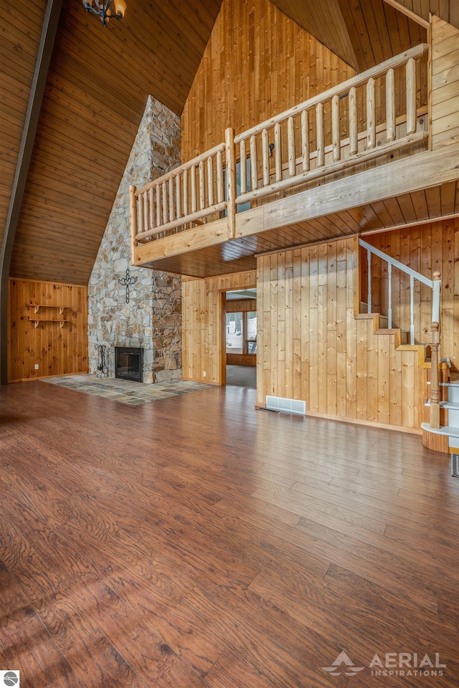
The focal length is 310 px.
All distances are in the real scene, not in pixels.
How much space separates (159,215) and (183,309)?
276 centimetres

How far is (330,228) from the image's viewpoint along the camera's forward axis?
11.5 ft

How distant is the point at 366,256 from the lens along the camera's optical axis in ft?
14.7

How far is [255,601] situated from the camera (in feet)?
4.32

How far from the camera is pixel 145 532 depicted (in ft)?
5.87

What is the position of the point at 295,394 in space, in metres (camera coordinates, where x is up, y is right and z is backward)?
(-0.70, 0.91, -4.30)

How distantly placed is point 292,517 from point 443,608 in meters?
0.80

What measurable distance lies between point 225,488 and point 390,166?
2923 millimetres

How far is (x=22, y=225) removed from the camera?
641cm

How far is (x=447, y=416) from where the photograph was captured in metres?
3.00

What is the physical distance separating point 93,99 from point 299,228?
17.5 ft

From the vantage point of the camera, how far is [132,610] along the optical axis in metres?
1.27

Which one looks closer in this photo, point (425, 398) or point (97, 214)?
point (425, 398)

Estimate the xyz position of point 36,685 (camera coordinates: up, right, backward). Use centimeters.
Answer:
(-110, -62, -100)

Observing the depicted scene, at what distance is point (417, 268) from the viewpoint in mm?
4070

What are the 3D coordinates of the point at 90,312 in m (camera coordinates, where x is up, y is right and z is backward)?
(0.83, -3.71, -8.26)

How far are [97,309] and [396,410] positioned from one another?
7.04m

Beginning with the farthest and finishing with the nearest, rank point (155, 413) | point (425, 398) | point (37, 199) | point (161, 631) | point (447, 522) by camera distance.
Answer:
point (37, 199)
point (155, 413)
point (425, 398)
point (447, 522)
point (161, 631)

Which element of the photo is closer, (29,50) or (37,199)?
(29,50)

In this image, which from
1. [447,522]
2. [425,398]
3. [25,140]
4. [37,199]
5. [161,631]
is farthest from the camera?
[37,199]

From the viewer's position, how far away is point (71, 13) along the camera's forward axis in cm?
495

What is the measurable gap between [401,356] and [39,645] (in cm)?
364
